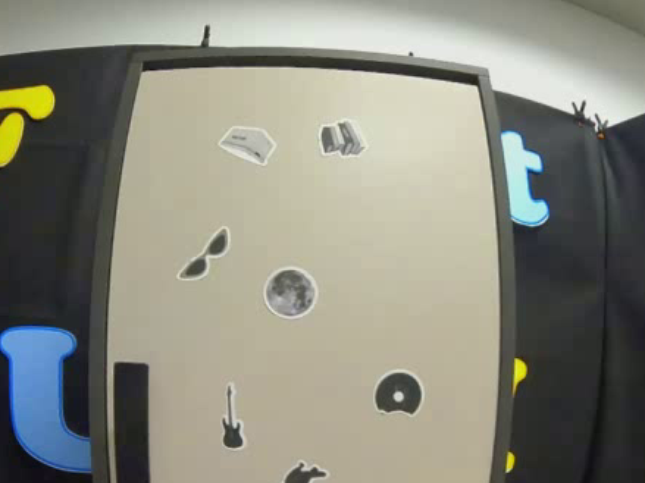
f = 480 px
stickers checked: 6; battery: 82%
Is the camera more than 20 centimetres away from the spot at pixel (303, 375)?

Yes.

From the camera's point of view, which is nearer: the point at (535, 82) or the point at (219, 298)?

The point at (219, 298).

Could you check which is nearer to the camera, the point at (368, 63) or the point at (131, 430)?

The point at (131, 430).

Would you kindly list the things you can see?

I can see a framed beige panel with black-and-white stickers including sunglasses, a moon, books, a guitar and a record, plus blue and yellow letters on dark fabric.

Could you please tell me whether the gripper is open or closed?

The gripper isn't visible.

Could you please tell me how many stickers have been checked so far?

6 stickers

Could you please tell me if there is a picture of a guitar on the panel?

Yes, there is.

